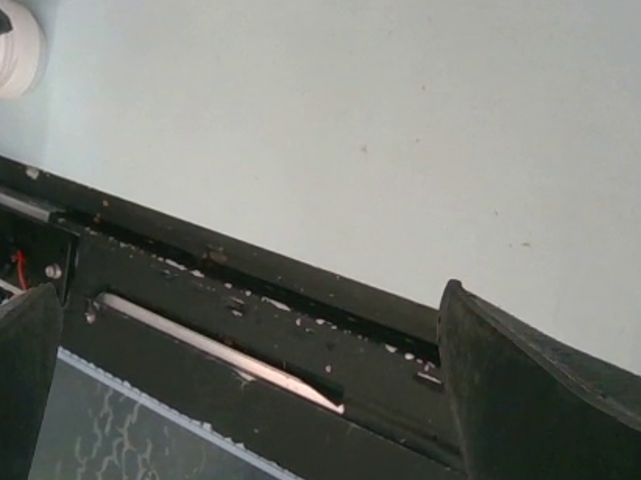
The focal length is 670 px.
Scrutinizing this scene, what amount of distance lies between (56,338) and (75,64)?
0.48m

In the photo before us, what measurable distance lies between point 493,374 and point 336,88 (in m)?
0.36

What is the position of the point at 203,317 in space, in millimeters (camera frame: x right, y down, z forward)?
(-93, 60, 522)

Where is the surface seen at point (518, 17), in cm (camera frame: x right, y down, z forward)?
(11.3, -12.8, 39.7)

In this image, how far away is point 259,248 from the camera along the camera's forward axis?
19.55 inches

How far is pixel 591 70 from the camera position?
38.2 centimetres

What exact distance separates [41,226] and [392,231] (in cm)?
33.7

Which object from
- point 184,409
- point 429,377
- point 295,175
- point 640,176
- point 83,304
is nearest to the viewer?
point 640,176

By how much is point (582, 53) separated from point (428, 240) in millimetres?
139

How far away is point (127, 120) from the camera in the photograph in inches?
21.41

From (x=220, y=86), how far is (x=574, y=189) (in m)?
0.26

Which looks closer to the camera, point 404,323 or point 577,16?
point 577,16

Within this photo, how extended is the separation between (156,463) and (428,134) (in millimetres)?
350

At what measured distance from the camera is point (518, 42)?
0.40 metres

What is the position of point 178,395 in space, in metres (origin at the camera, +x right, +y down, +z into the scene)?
(-0.116, 0.125, 0.537)

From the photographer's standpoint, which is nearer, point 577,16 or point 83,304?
point 577,16

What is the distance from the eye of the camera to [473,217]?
42.0 cm

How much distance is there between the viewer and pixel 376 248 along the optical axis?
0.45m

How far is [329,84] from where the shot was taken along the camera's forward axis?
45.6 centimetres

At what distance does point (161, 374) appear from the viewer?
1.784 ft

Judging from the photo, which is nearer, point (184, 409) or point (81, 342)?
point (184, 409)

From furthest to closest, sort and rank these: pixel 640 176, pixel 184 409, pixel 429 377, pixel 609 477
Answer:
1. pixel 184 409
2. pixel 429 377
3. pixel 640 176
4. pixel 609 477

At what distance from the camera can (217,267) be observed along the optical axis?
519 millimetres
